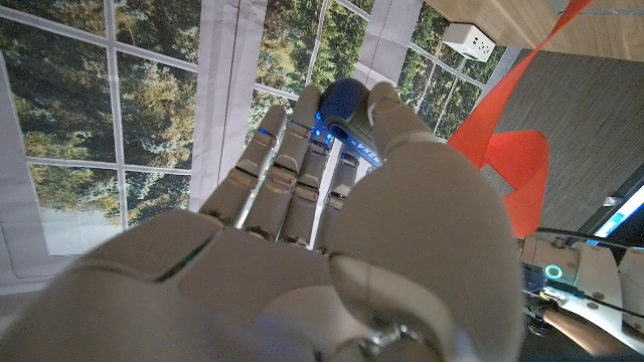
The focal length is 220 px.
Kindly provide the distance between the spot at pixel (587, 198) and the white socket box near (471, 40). 132.8 cm
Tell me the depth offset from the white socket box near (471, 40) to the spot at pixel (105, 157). -18.0 cm
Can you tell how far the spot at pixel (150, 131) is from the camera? 42.3 cm
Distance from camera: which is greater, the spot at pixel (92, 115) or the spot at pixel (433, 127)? the spot at pixel (433, 127)
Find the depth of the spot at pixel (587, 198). 125.3 cm
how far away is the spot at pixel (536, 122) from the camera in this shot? 142.6 cm
